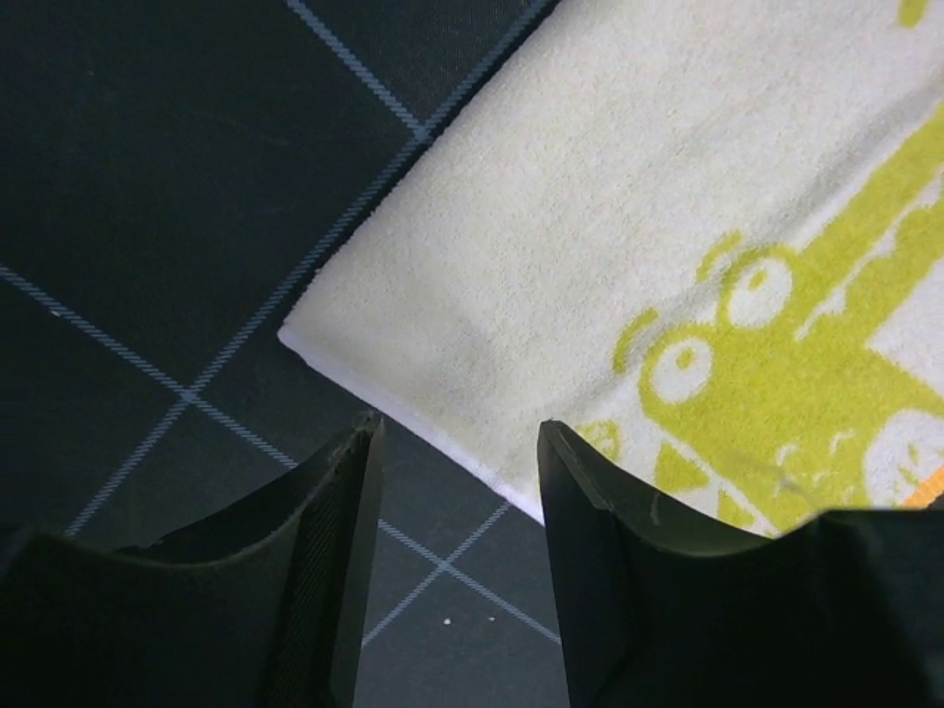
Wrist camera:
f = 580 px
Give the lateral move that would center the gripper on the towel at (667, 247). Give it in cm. 6.7 cm to the right
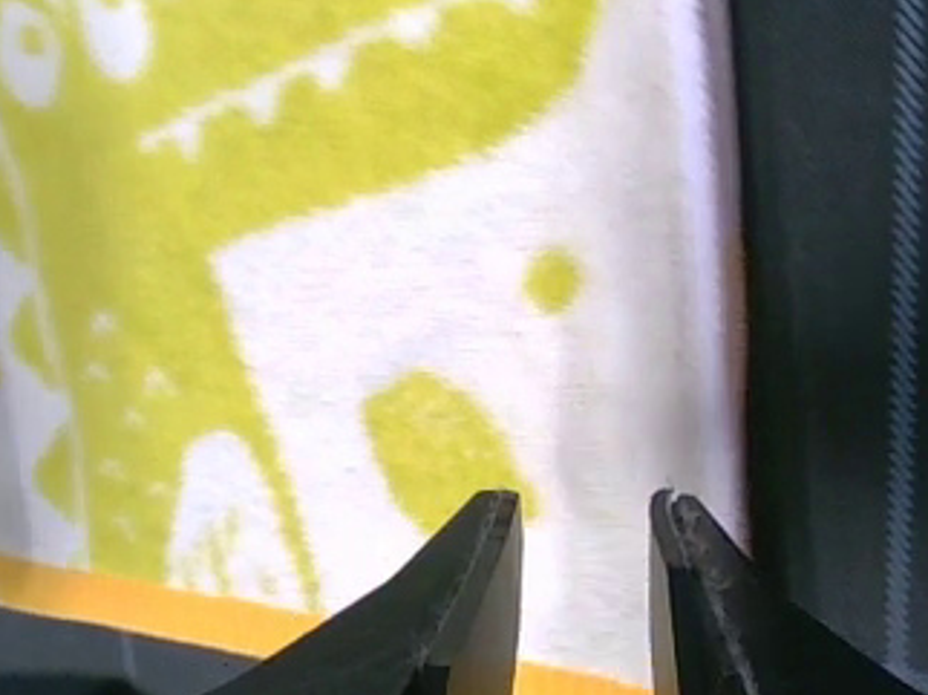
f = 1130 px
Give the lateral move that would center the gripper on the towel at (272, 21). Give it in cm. 5.7 cm to the left
